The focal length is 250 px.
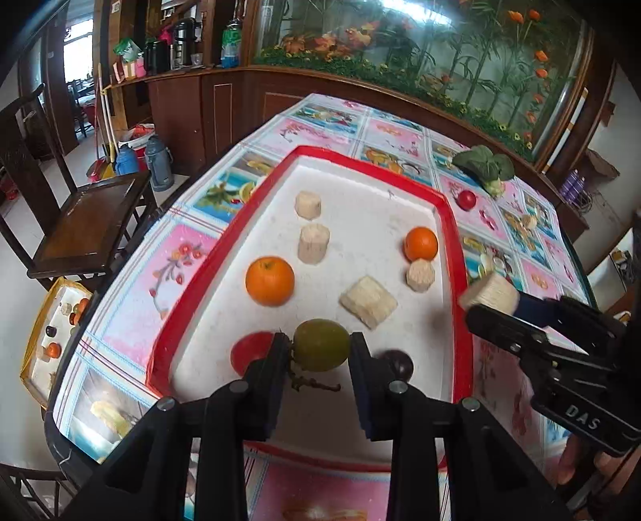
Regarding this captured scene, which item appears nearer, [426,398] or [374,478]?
[426,398]

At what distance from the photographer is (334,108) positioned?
1.492 feet

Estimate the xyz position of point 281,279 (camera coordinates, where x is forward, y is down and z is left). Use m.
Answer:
(0.161, 0.002, 0.023)

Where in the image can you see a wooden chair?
(88,216)

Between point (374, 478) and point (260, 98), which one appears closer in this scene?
point (374, 478)

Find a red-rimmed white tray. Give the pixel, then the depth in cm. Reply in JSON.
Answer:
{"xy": [459, 280], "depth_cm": 19.7}

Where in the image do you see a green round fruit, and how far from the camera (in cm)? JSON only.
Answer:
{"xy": [321, 339], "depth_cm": 10.4}

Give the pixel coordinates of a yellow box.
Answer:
[52, 336]

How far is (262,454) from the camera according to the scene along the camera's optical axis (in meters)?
0.12

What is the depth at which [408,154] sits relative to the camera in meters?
0.39

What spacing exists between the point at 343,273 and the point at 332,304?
3.2 cm

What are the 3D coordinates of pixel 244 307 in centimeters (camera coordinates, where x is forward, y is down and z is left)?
(17.0, 2.3, 5.2)

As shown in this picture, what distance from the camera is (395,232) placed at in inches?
9.69

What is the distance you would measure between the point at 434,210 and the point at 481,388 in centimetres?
21.6

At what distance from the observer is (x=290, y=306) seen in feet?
0.58

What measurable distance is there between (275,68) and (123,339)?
133.8cm

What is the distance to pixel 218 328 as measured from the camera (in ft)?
0.52

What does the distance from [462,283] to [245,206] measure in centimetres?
19.8

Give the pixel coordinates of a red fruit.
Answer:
[250,353]

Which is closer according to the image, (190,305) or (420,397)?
(420,397)

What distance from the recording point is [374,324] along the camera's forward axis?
16.8 centimetres

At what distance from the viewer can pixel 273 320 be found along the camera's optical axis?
16.9cm

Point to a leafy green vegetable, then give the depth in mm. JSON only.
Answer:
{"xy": [485, 164], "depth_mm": 364}
